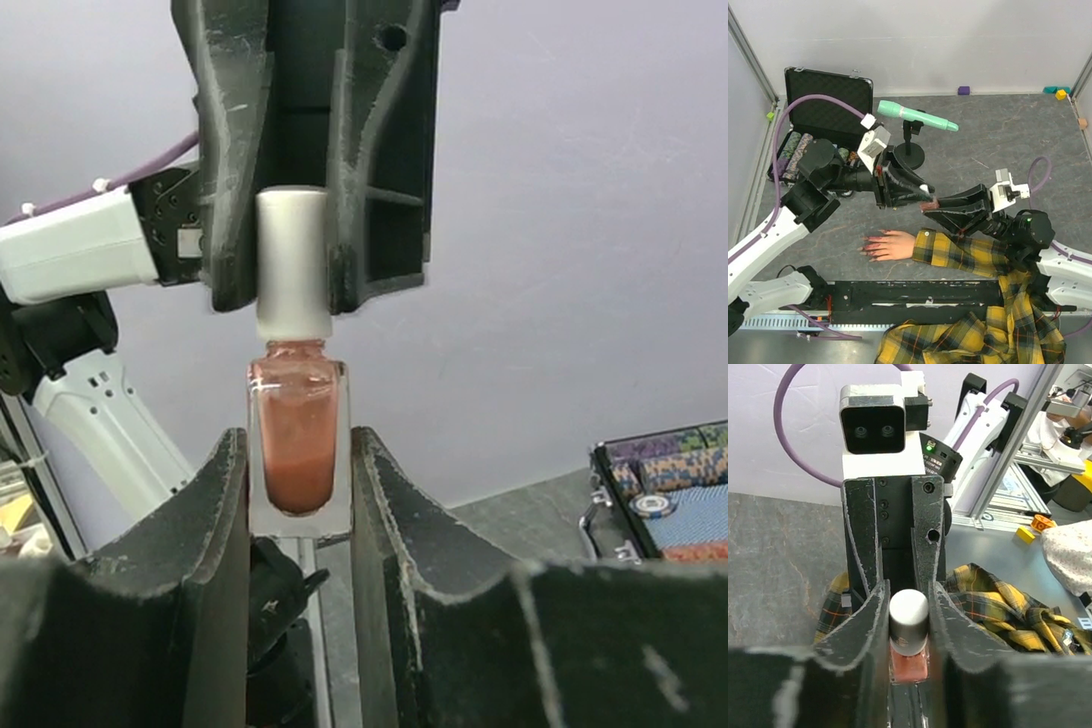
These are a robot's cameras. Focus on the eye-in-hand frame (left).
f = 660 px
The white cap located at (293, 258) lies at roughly 0.13 metres from the camera.
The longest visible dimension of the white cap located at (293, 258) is 0.03 metres.
